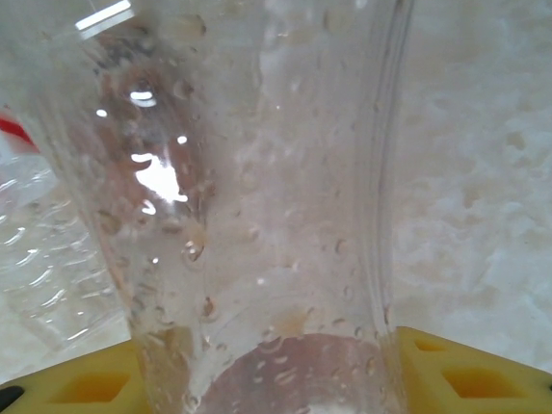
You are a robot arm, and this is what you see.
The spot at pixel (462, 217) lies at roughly 0.247 m from the camera.
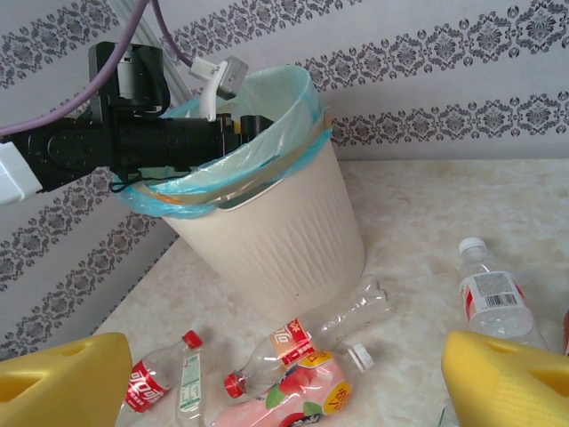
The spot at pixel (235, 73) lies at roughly 0.400 m from the camera.
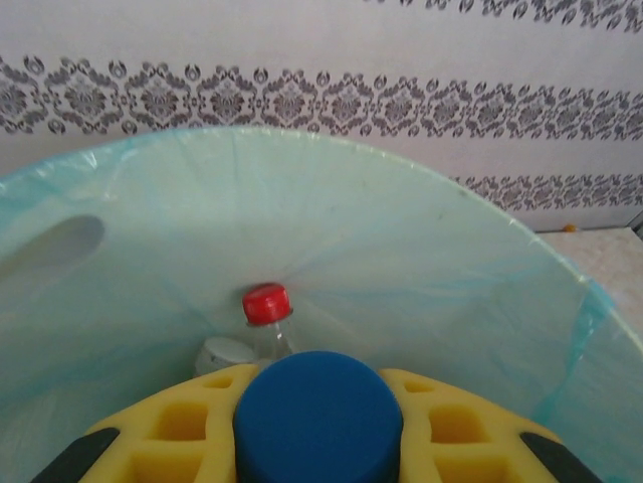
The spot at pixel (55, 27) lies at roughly 0.291 m from the camera.
